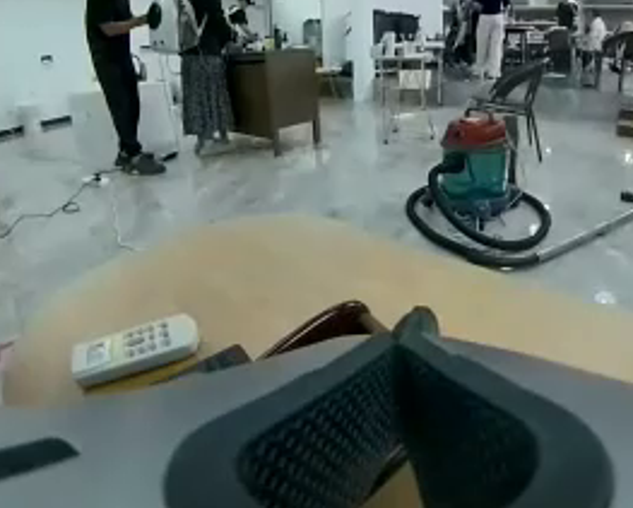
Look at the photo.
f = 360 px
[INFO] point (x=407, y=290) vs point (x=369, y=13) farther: point (x=369, y=13)
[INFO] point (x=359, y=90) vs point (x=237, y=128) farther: point (x=359, y=90)
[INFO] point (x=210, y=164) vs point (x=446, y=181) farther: point (x=210, y=164)
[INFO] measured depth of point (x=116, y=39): 2.14 metres
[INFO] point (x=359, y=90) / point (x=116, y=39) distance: 3.35 metres
